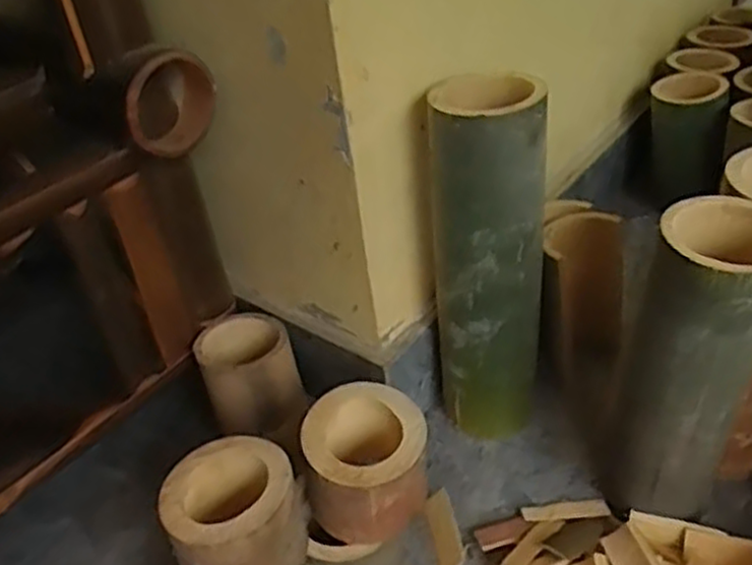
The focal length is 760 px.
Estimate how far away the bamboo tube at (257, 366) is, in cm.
70.0
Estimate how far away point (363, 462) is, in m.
0.537
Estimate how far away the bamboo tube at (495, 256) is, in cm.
66.0
